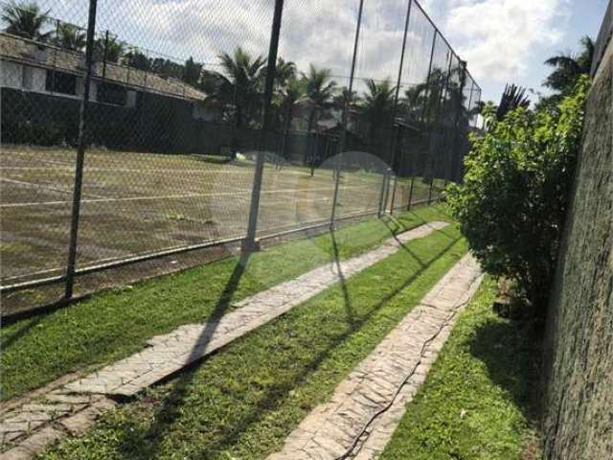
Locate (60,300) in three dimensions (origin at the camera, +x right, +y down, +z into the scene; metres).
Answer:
(-2.04, 0.58, 4.59)

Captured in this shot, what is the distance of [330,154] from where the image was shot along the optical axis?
15648 millimetres

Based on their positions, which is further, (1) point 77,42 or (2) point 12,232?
(2) point 12,232

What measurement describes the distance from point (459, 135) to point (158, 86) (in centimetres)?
1882

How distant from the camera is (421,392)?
3947 millimetres

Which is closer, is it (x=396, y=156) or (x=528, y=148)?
(x=528, y=148)

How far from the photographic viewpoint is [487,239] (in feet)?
18.6

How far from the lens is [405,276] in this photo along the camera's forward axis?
750 cm

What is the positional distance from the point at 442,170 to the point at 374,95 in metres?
9.45

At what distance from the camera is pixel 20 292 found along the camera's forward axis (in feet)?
15.4

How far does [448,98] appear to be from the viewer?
705 inches

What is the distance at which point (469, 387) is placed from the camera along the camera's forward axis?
4.09m

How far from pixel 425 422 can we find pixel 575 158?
124 inches

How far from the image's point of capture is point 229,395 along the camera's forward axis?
11.6 feet

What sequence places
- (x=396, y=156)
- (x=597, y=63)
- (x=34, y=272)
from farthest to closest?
(x=396, y=156) > (x=597, y=63) > (x=34, y=272)

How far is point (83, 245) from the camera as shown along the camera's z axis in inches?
263

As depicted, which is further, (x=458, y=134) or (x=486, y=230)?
(x=458, y=134)

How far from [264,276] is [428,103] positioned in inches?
414

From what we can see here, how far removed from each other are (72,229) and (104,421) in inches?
83.4

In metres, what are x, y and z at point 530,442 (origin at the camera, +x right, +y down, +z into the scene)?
(1.37, 1.30, 3.38)

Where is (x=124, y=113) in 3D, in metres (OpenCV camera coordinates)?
(-2.62, -1.68, 7.99)

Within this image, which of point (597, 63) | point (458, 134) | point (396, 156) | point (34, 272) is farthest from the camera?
point (458, 134)

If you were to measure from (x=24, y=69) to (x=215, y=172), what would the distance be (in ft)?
16.4
